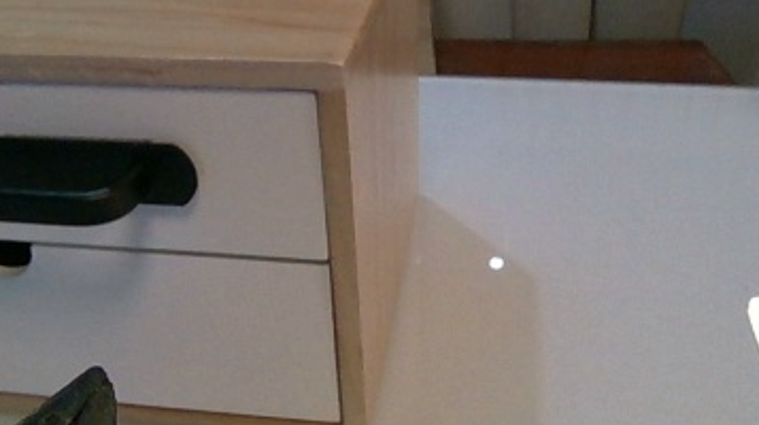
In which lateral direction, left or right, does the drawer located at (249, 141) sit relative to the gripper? left
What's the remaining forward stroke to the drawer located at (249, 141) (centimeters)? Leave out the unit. 23.3
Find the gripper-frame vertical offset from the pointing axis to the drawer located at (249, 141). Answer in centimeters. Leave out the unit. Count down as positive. 7.6
